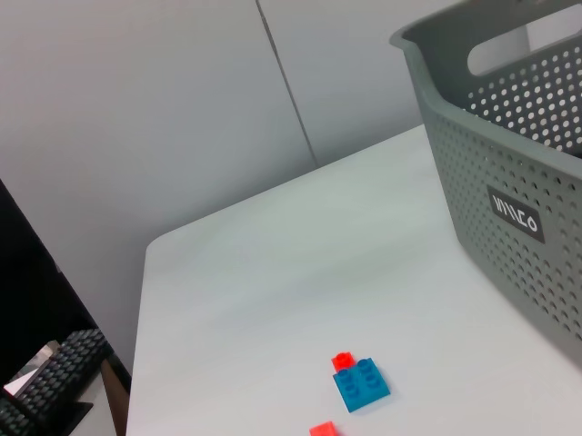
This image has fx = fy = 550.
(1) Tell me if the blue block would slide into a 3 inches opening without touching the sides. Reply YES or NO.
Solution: YES.
